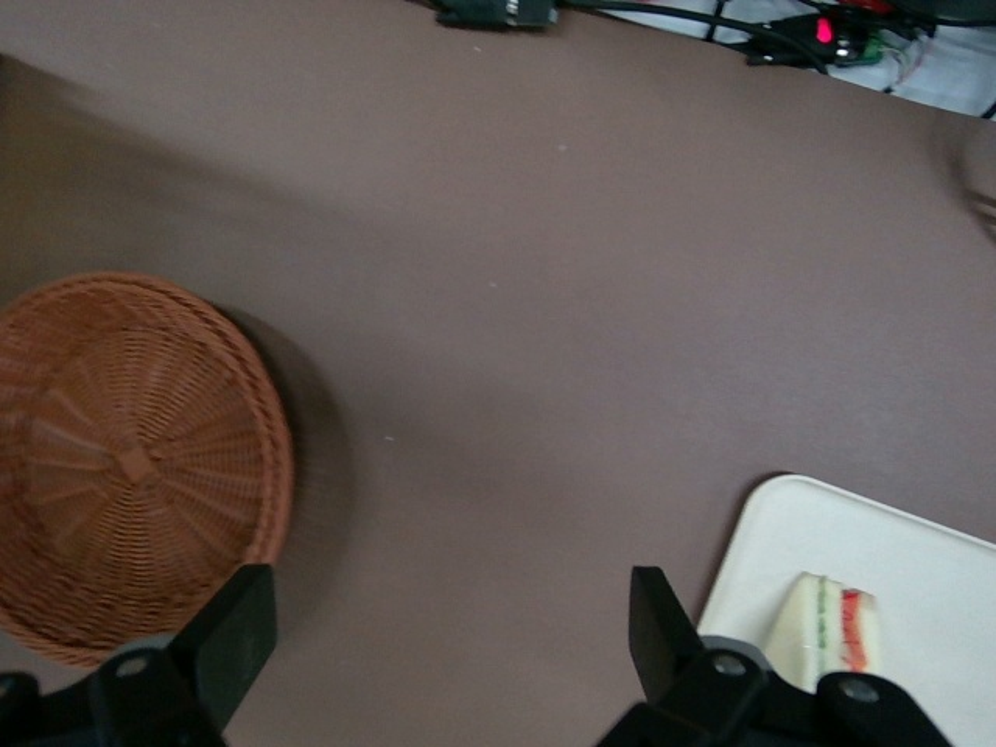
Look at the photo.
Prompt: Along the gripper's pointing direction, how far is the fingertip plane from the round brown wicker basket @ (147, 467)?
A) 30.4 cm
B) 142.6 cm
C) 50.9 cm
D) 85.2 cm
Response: A

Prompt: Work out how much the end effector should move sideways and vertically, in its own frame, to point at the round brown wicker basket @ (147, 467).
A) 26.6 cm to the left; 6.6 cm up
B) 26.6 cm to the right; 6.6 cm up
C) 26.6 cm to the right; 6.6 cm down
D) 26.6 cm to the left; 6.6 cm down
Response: D

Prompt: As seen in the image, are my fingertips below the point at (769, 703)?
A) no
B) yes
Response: A

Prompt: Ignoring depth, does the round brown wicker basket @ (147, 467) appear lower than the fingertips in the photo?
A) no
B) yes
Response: A

